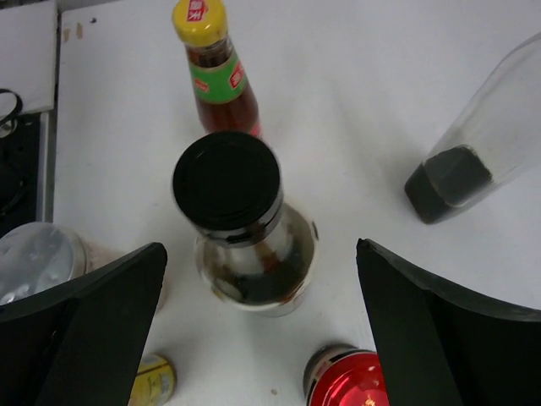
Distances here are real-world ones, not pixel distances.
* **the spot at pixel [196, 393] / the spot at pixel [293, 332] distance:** 10.2 centimetres
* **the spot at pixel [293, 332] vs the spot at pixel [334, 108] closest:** the spot at pixel [293, 332]
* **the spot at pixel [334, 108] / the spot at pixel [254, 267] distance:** 28.7 centimetres
